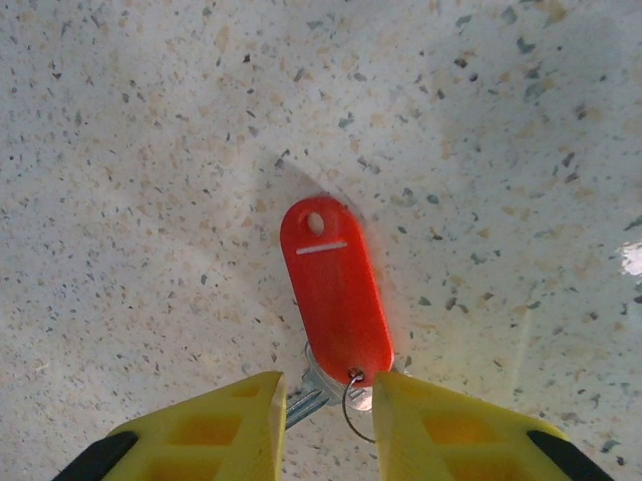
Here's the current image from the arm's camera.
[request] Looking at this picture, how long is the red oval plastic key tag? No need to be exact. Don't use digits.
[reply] Five centimetres.
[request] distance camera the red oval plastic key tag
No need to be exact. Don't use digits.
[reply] Nine centimetres.
